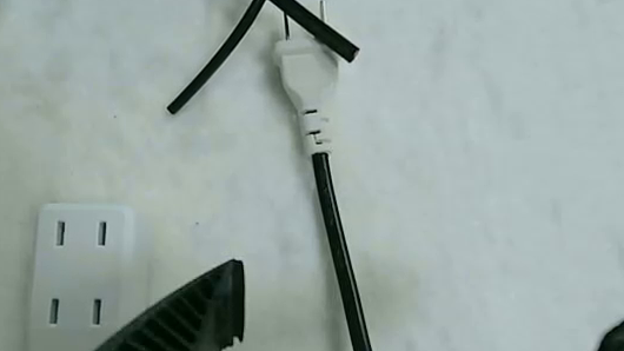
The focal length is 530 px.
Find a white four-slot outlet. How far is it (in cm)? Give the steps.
Pixel: (80, 286)
Edge pixels: (28, 290), (147, 290)
Size in pixels = 147 - 28 = 119 px
Physical size ≈ 3.3 cm
Distance from the camera = focal length * physical size / size in pixels = 530 * 3.3 / 119 = 14.7 cm
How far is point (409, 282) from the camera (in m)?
0.17
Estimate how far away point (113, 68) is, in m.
0.19
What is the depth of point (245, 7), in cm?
19.2
